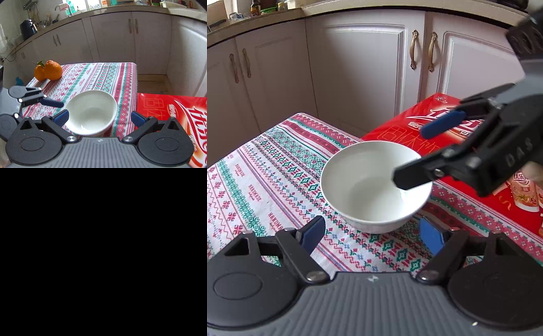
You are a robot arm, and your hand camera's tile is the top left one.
How far from the camera would you say the surface at (124, 40) is? Give it in inches. Number only.
31
What's nearer the camera in this picture, the surface at (30, 79) or the surface at (98, 116)?
surface at (98, 116)
Distance of the red box near (174, 110) from the lens? Give it in inches. Number only.
8
